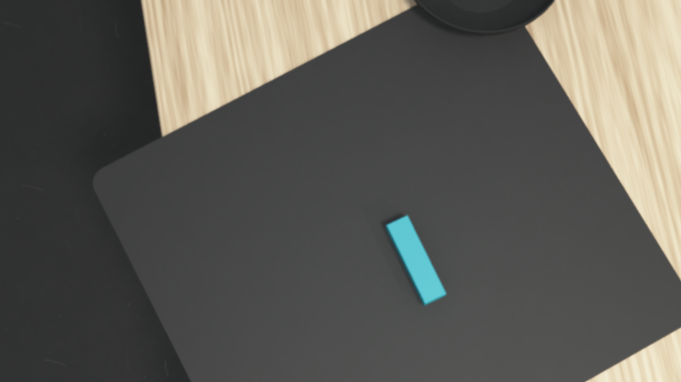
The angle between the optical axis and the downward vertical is 12°.
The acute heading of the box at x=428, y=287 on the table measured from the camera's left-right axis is 65°.
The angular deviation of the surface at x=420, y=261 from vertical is 90°.
